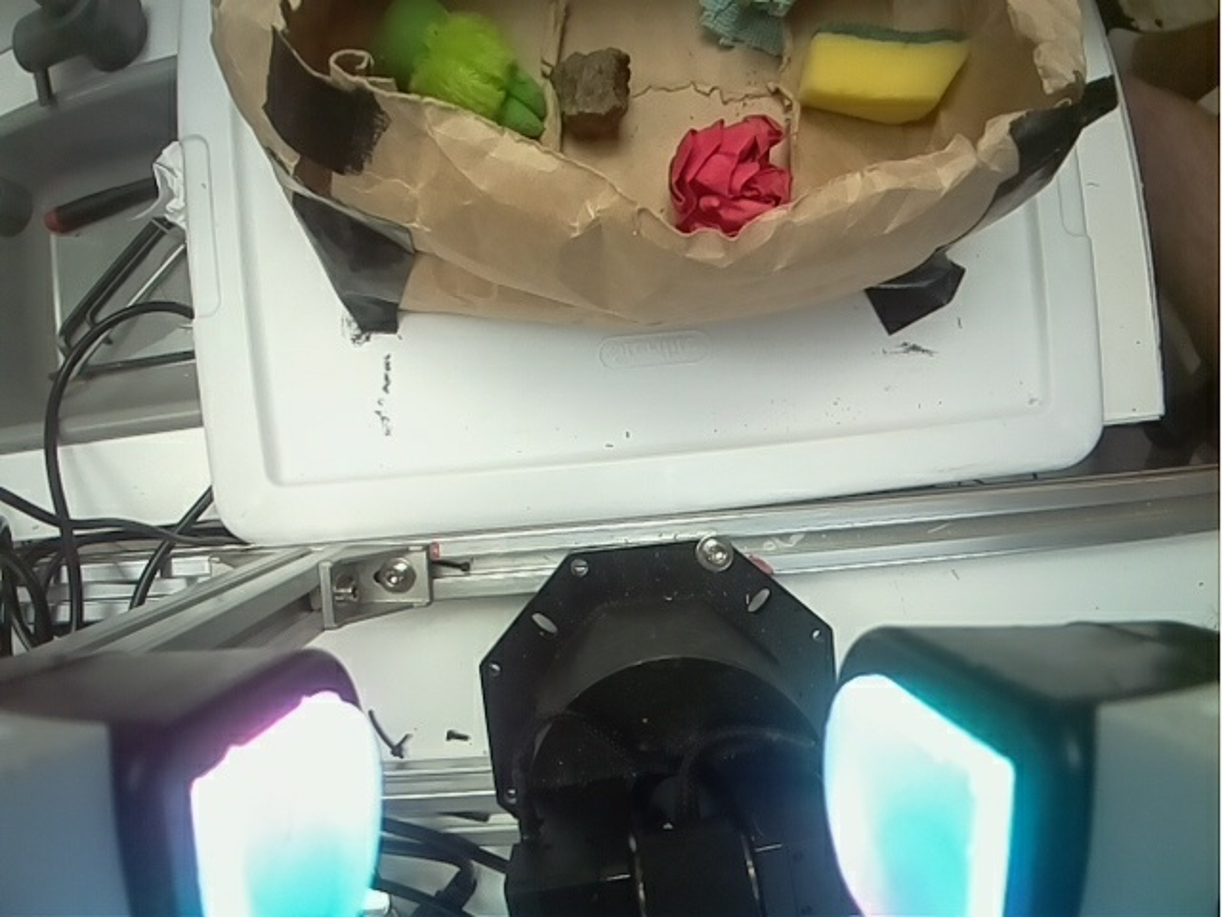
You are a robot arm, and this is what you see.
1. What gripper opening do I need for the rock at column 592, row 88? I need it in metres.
0.030 m
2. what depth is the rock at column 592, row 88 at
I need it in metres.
0.252 m
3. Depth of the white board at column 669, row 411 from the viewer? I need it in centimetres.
29.1 cm
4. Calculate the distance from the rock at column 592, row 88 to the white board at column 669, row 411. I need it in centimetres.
14.0 cm
